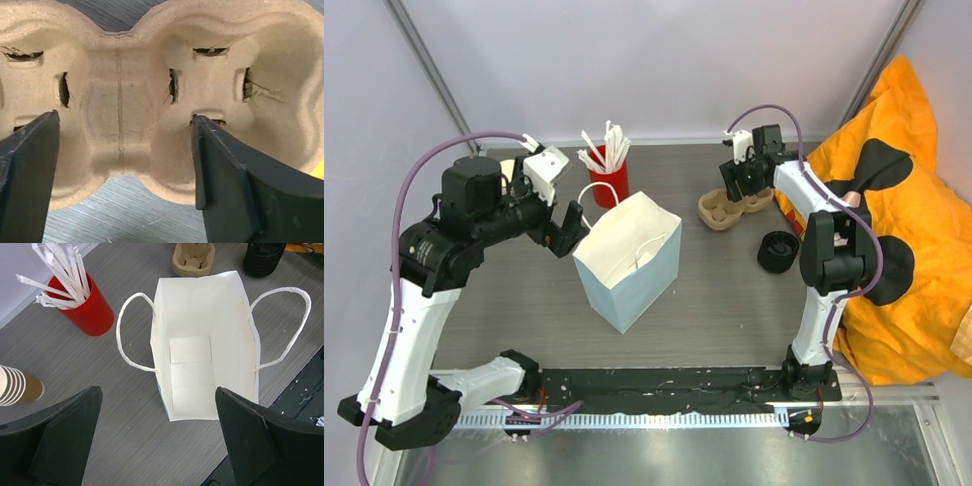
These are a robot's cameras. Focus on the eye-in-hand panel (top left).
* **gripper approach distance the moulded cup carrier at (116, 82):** 1.9 cm
